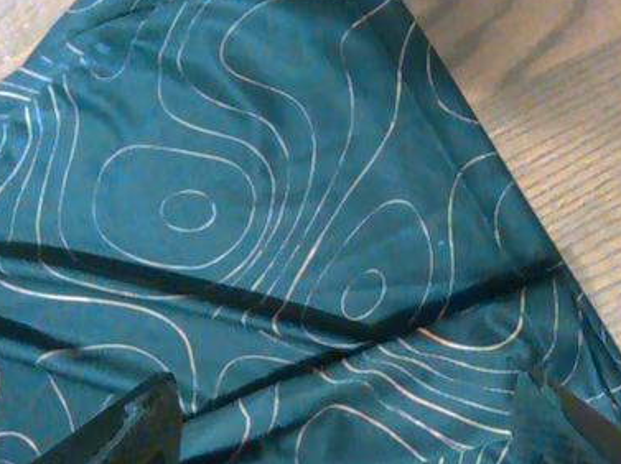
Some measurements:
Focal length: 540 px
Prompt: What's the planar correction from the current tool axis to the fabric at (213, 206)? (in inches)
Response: Left: 2.5 inches, down: 1.2 inches

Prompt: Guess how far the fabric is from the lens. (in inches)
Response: 10.1 inches

